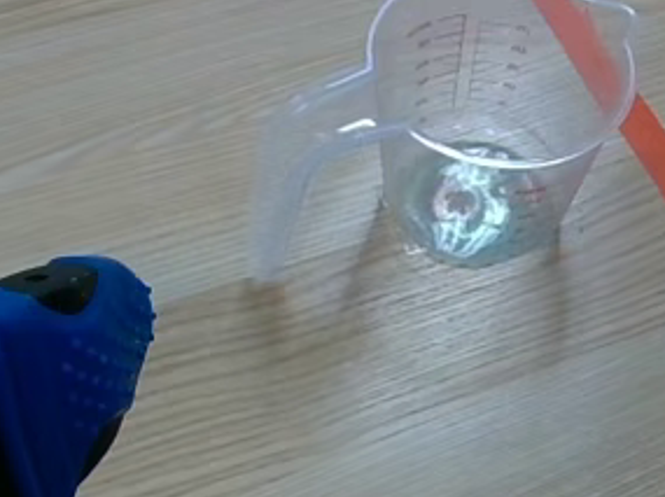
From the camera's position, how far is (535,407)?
34.3 centimetres

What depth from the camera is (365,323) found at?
1.196ft

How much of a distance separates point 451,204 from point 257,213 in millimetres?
94

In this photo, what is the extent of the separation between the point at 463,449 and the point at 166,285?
13.5 cm

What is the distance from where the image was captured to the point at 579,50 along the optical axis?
1.129 feet

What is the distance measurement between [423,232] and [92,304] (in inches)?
10.69

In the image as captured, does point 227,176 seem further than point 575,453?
Yes

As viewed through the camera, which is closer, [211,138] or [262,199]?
[262,199]

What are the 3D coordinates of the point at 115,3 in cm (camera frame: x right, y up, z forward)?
(-10.5, 12.0, 46.2)

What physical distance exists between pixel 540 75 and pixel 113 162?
0.187 m

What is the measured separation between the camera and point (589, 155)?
296mm

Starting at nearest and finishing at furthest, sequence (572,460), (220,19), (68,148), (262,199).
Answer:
(572,460), (262,199), (68,148), (220,19)

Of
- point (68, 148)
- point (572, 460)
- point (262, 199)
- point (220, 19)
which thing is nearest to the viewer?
point (572, 460)

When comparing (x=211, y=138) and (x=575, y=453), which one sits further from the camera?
(x=211, y=138)

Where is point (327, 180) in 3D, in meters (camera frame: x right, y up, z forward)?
(-0.001, 0.029, 0.401)

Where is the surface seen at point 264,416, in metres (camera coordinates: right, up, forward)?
(-0.024, -0.063, 0.346)

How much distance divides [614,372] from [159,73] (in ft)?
0.808

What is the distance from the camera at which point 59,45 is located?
1.470 ft

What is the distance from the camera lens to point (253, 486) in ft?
1.090

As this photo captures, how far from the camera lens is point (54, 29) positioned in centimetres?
45.4

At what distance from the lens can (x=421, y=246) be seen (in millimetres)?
379

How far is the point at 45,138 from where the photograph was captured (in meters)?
0.419

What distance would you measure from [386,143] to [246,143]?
0.102 metres
